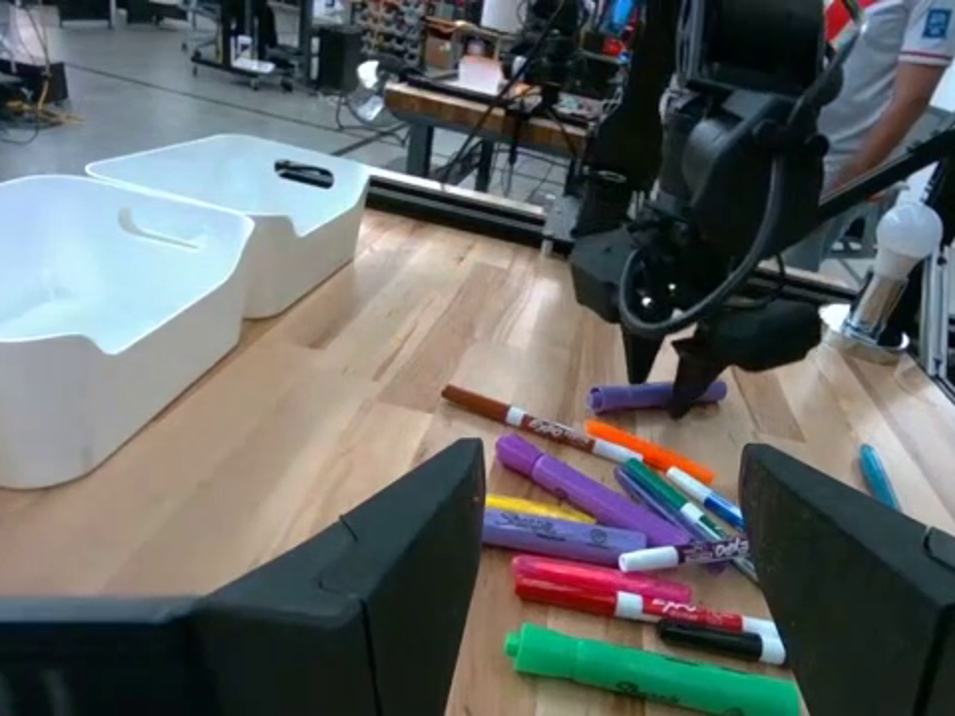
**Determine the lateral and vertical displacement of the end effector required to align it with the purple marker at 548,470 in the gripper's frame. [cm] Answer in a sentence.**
The alignment correction needed for the purple marker at 548,470 in the gripper's own frame is 2.2 cm left and 12.4 cm down.

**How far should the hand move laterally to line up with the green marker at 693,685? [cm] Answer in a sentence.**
Relative to the jaws, the side-to-side position of the green marker at 693,685 is 4.0 cm right.

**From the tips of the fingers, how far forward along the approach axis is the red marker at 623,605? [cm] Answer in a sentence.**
The forward distance from the fingertips along the gripper's axis to the red marker at 623,605 is 13.8 cm.

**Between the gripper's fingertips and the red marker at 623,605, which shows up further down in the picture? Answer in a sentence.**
In the picture, the red marker at 623,605 appears further down.

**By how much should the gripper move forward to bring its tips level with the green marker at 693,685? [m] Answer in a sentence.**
Only counting the approach direction, the green marker at 693,685 is forward of the fingertip plane by 0.099 m.

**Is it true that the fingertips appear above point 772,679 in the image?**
Yes.

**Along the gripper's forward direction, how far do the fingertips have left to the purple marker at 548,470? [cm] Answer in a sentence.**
Measured along the approach axis, the fingertips are short of the purple marker at 548,470 by 22.4 cm.

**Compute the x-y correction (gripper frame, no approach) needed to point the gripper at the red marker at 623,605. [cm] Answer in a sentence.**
The sideways and vertical offset from the gripper's axis to the red marker at 623,605 is 1.5 cm right and 14.5 cm down.

